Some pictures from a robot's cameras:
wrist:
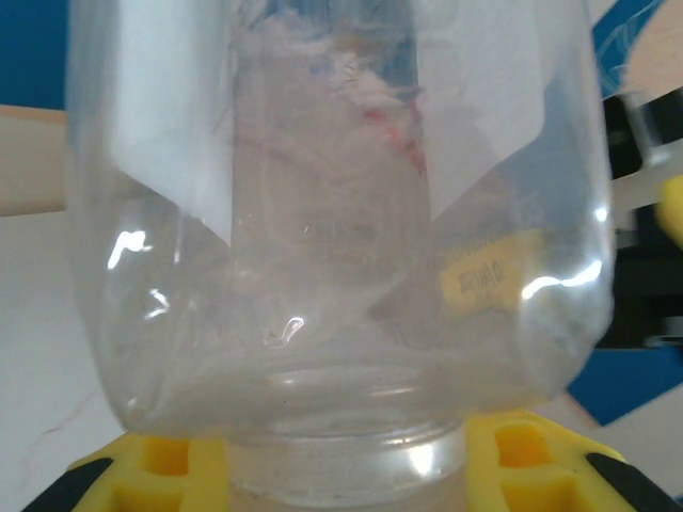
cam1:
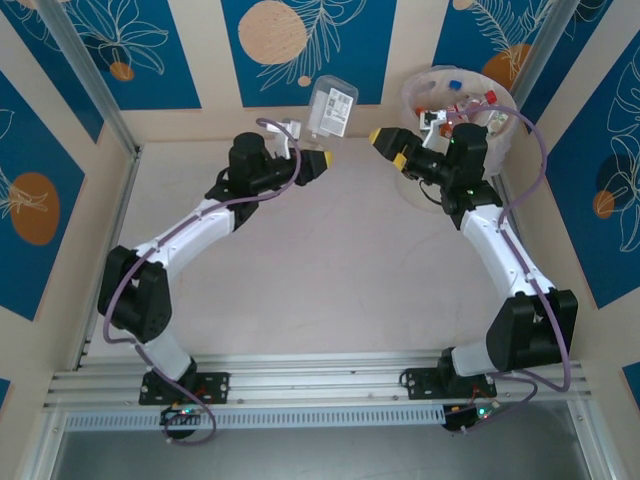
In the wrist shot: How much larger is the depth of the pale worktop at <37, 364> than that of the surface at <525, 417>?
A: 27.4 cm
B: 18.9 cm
A: 27.4 cm
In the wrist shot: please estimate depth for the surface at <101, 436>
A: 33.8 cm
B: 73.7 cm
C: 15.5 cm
A: 33.8 cm
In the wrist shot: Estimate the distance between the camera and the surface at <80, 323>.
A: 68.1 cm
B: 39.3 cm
B: 39.3 cm
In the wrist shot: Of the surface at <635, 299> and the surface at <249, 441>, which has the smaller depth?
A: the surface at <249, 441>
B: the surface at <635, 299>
A: the surface at <249, 441>
